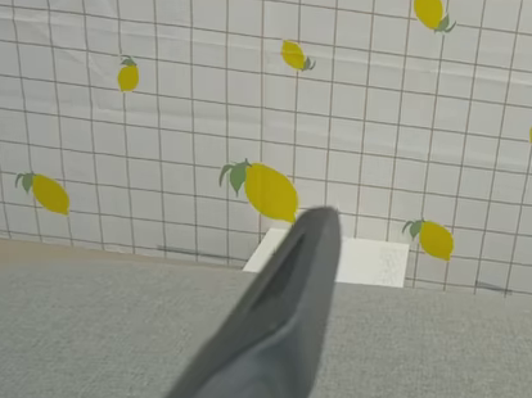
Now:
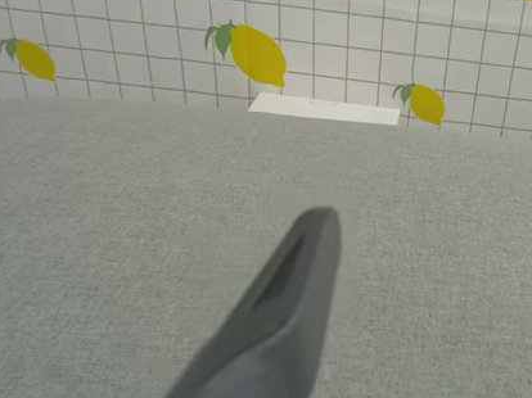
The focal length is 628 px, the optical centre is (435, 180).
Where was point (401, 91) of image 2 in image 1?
[411, 227]
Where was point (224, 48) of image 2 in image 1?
[238, 185]
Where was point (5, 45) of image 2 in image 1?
[22, 179]
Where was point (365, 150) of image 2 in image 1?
[392, 325]
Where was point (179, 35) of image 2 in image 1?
[194, 172]
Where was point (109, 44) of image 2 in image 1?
[125, 179]
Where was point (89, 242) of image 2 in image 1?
out of view
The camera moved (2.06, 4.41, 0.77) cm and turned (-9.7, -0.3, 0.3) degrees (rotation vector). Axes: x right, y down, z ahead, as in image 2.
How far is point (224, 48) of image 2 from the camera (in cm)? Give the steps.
Match in image 1: (238, 185)
Lens distortion: small
With the camera's turn undone = (238, 185) rotated by (9.7, 0.3, -0.3) degrees = (239, 79)
Disparity in y = 79 - 48 = 31 px
Pixels from centre = 79 - 180 = -101 px
Depth = (focal length * move down - pixels from centre * move ahead) / disparity = (628 * 4.41 - (-101) * 0.77) / 31 = (2769.48 - (-77.77)) / 31 = 2847.25 / 31 = 91.8 cm
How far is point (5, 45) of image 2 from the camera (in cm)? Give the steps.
Match in image 1: (22, 179)
Lens distortion: too large to triangulate
Estimated depth ≈ 94.1 cm
